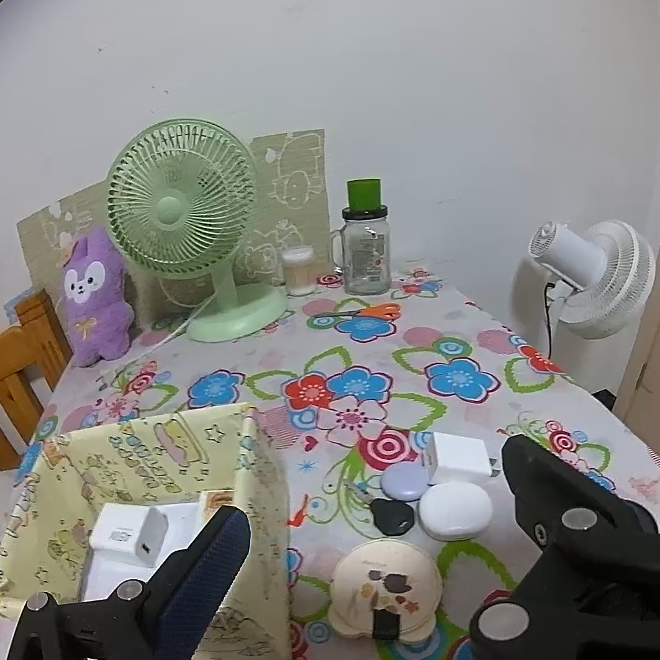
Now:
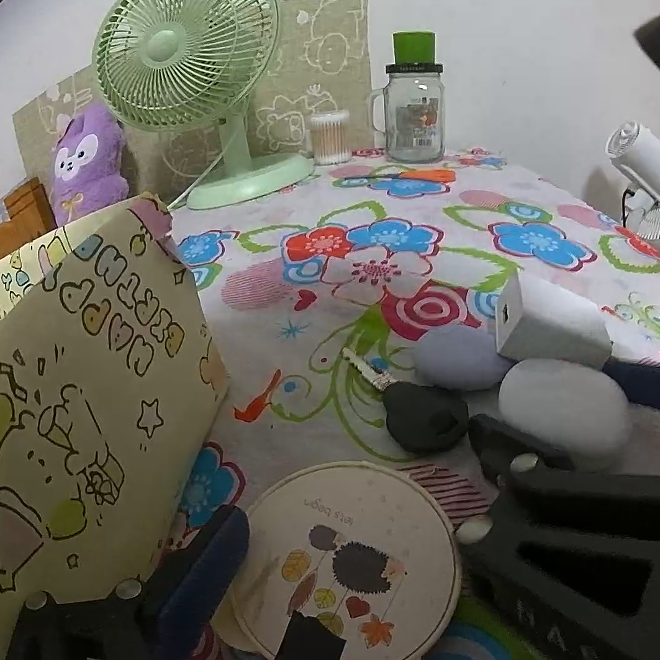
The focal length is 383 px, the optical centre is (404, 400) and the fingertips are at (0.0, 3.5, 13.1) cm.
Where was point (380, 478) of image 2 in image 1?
[392, 544]
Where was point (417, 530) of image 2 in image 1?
[415, 563]
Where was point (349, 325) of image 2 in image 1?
[341, 461]
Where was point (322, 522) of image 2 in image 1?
[372, 568]
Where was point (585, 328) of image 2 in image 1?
[472, 462]
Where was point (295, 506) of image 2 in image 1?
[357, 564]
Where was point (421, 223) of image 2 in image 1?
[377, 370]
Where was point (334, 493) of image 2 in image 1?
[373, 555]
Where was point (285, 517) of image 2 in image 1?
[354, 570]
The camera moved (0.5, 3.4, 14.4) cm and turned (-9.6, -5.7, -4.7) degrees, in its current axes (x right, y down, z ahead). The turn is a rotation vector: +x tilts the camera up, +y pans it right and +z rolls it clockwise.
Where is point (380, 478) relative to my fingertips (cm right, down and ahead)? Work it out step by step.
Match in image 1: (392, 544)
Lens distortion: too large to triangulate
Estimated depth ≈ 12.4 cm
Right of the camera = (x - centre x) × depth / focal length = (380 - 404) × 12.4 / 383 = -0.8 cm
Down from the camera = (y - centre y) × depth / focal length = (478 - 400) × 12.4 / 383 = 2.5 cm
Offset = (right, down, depth) - fingertips = (-0.8, 2.5, 12.4) - (0.0, 3.5, 13.1) = (-0.8, -1.0, -0.7) cm
If I closed now, would that point be between the fingertips? maybe
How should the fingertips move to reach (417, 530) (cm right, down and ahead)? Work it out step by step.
Match in image 1: (415, 563)
Lens distortion: too large to triangulate
Estimated depth ≈ 11.1 cm
Right of the camera = (x - centre x) × depth / focal length = (417 - 404) × 11.1 / 383 = 0.4 cm
Down from the camera = (y - centre y) × depth / focal length = (530 - 400) × 11.1 / 383 = 3.8 cm
Offset = (right, down, depth) - fingertips = (0.4, 3.8, 11.1) - (0.0, 3.5, 13.1) = (0.4, 0.3, -2.0) cm
If I closed now, would that point be between the fingertips? yes
